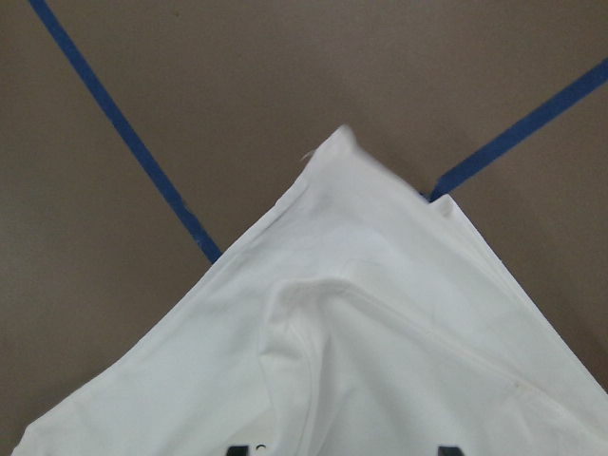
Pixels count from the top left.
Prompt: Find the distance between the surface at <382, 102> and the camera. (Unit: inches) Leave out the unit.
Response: 9.9

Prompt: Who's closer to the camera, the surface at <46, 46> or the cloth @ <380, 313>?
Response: cloth @ <380, 313>

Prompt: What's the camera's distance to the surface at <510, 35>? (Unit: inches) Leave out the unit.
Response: 9.4

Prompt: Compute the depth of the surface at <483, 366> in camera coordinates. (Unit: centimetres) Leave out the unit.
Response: 24.0

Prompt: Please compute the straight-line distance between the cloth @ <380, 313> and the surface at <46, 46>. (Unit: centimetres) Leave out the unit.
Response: 28.4

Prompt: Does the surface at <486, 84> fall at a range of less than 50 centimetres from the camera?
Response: Yep.

